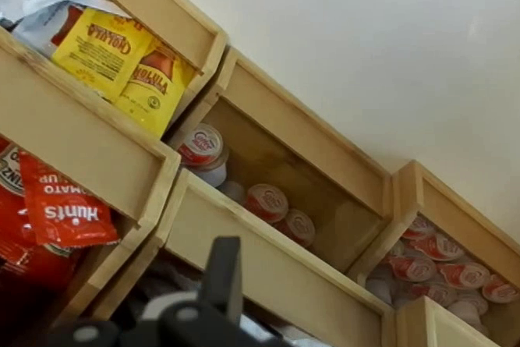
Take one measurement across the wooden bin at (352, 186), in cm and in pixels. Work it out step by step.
Real span ≈ 16.0 cm
Edge pixels: (201, 96), (381, 231)
Apparent span = √((381 − 201)² + (231 − 96)²) = 225 px
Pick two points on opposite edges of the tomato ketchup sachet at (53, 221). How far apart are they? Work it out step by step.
Real span ≈ 2.8 cm
Edge pixels: (39, 243), (77, 185)
Apparent span = √((77 − 39)² + (243 − 185)²) = 69 px
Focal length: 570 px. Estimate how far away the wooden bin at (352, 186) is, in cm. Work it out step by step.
Distance = focal length × real span / apparent span = 570 × 16.0 / 225 = 40.5 cm
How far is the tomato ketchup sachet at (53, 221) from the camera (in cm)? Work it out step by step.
Distance = focal length × real span / apparent span = 570 × 2.8 / 69 = 23.1 cm
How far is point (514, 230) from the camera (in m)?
0.47
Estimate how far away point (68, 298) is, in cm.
27.0
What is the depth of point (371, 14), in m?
0.36
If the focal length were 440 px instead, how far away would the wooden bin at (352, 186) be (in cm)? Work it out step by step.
Distance = focal length × real span / apparent span = 440 × 16.0 / 225 = 31.3 cm
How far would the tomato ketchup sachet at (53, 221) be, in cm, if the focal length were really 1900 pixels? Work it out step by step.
Distance = focal length × real span / apparent span = 1900 × 2.8 / 69 = 77.1 cm
